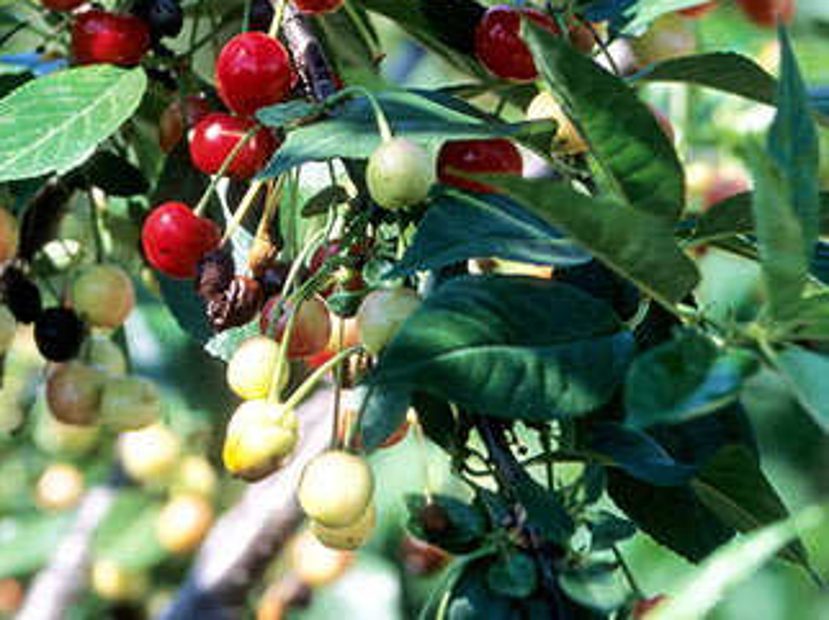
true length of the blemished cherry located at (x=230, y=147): 1.8 cm
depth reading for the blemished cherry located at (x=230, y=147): 46.8 cm
